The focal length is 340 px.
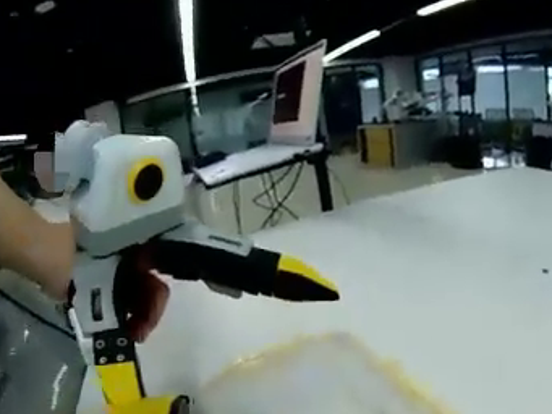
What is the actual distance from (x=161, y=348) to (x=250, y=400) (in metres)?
0.167

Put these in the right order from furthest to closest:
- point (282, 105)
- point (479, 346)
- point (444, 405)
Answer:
point (282, 105) > point (479, 346) > point (444, 405)

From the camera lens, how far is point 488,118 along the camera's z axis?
14.931ft

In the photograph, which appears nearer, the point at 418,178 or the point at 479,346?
the point at 479,346

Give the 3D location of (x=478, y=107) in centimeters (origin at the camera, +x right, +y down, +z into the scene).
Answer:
(315.5, -175.4, 474.4)

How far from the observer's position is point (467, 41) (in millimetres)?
4869

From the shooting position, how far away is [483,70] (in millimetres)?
4742

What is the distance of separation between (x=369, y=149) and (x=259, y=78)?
8.365 feet

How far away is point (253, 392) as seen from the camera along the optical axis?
279 millimetres

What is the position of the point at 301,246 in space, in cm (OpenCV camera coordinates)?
(4.6, 7.0, 60.4)

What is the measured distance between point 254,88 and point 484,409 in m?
6.495

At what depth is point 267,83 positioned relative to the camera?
6.178 m

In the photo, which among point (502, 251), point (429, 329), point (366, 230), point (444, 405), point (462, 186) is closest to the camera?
point (444, 405)

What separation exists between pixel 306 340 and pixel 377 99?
6247 millimetres

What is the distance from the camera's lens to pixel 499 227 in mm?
489

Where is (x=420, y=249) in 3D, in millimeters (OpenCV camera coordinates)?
(216, 63, 481)

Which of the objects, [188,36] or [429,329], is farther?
[188,36]

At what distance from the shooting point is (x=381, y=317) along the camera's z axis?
0.341 metres

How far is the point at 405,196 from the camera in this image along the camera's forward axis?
0.785 metres

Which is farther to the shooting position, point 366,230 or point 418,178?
point 418,178

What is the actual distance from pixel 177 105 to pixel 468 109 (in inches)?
201.80

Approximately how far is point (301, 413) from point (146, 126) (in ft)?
22.079

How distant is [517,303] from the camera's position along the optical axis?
0.289 metres
